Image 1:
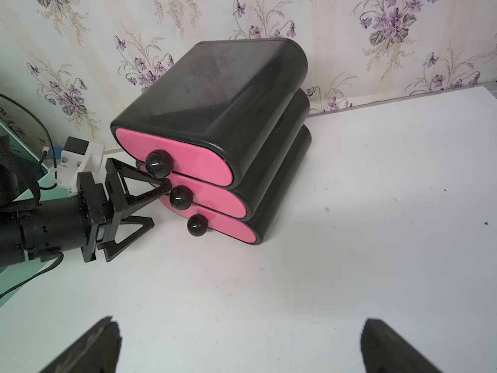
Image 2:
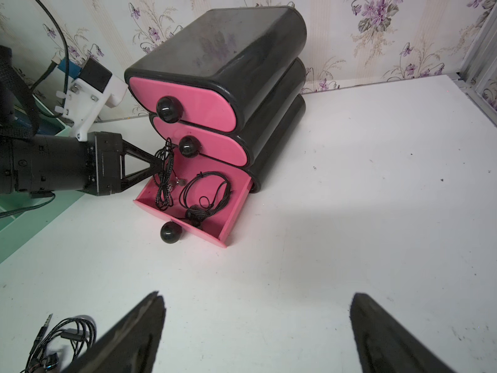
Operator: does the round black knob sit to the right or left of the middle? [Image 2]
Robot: Left.
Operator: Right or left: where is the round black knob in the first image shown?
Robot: Left.
